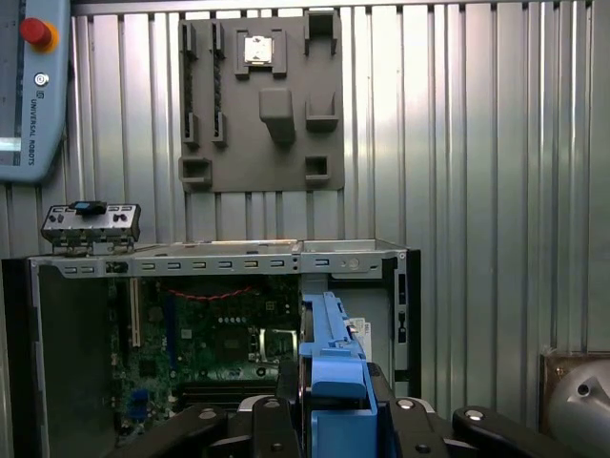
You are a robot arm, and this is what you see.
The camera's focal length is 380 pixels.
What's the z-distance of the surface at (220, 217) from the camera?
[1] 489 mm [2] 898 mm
[1]
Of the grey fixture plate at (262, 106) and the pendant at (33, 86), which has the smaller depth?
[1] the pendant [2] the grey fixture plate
[2]
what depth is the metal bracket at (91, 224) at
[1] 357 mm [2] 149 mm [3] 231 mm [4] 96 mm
[1]
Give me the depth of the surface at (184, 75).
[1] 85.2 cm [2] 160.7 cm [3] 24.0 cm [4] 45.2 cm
[4]
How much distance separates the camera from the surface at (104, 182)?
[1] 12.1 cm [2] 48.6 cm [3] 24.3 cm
[2]
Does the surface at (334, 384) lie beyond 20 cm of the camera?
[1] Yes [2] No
[2]
